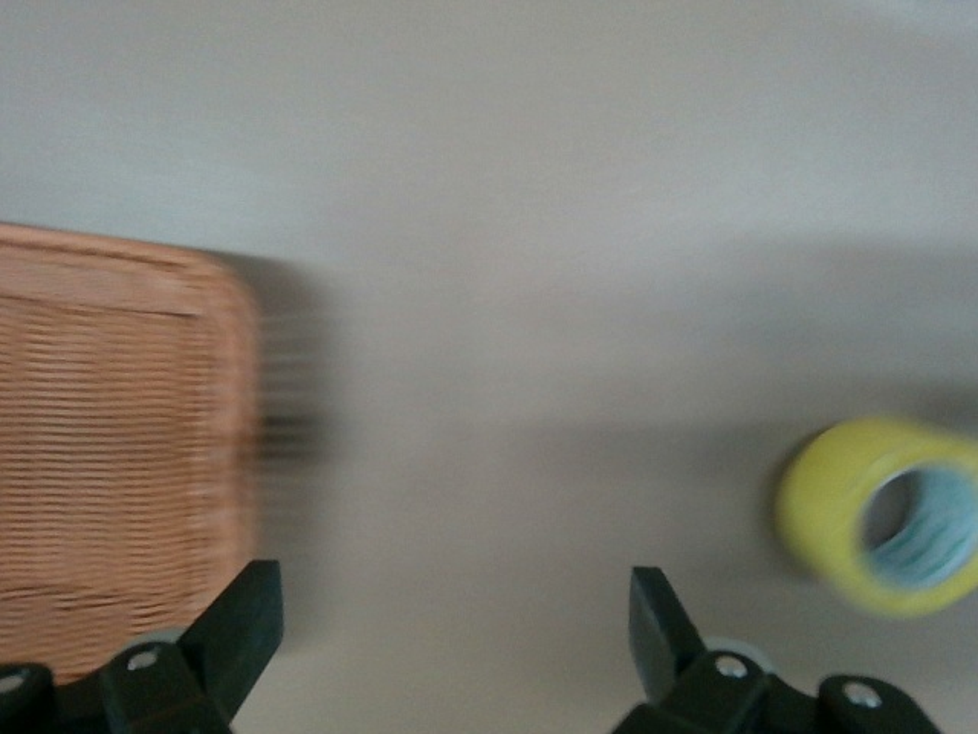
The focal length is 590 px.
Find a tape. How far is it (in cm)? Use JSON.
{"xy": [922, 569], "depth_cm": 34.9}
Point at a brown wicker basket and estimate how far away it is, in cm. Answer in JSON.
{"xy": [127, 337], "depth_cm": 32.3}
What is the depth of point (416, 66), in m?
0.319
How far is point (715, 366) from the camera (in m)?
0.362
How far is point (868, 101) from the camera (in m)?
0.344
